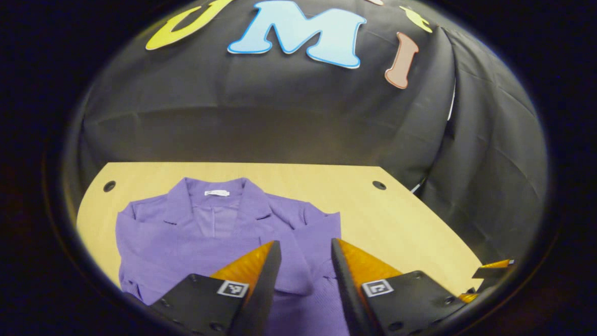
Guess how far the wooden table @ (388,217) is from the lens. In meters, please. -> Somewhere near 0.397 m.
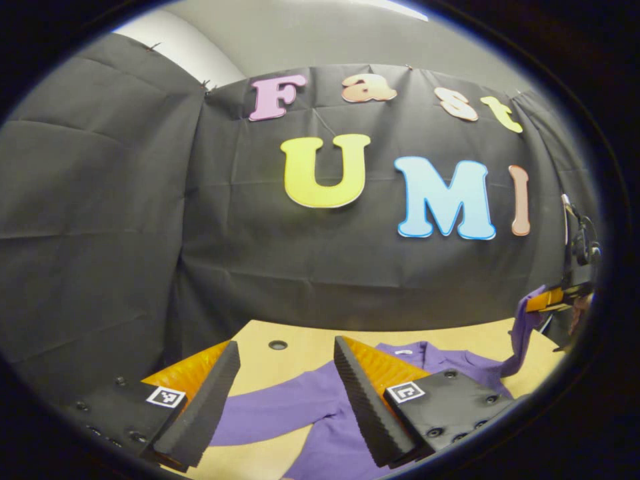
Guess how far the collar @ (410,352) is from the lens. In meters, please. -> Somewhere near 0.547 m.
